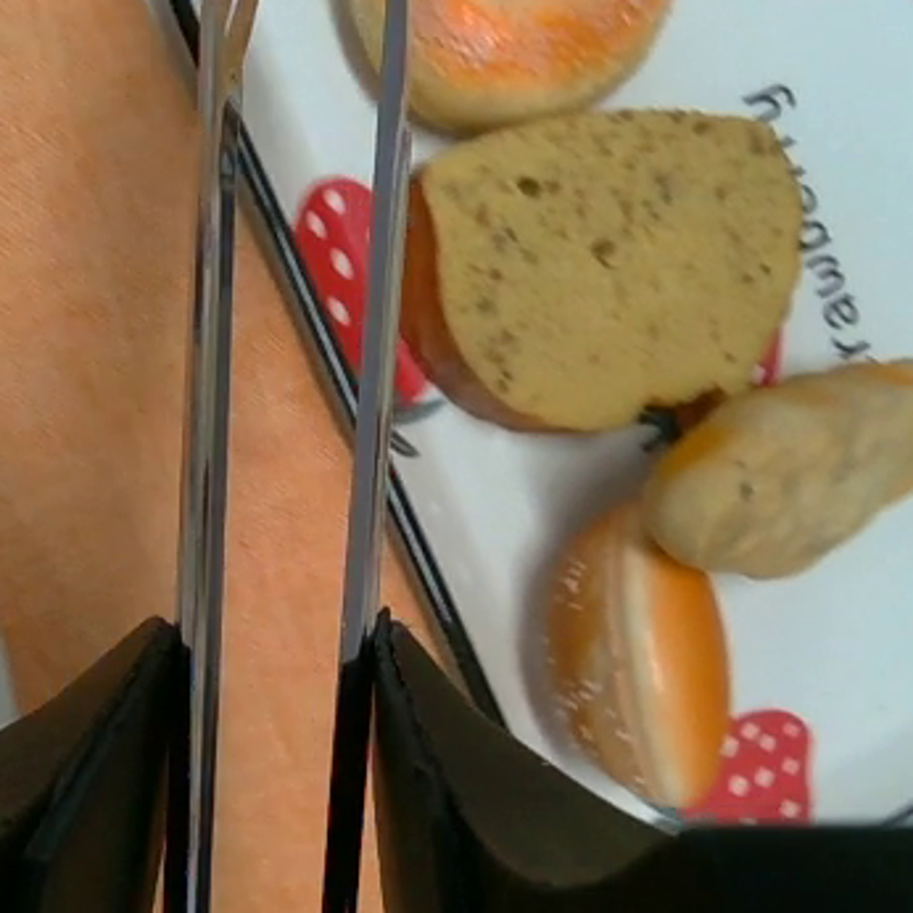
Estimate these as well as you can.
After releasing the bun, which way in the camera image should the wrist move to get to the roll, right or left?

right

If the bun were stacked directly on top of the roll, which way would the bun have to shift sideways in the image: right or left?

right

